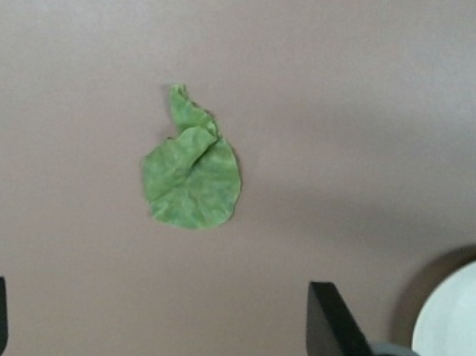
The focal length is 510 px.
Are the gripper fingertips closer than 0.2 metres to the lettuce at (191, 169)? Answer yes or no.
No.
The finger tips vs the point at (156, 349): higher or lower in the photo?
Higher.
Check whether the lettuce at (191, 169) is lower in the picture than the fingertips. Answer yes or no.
No.
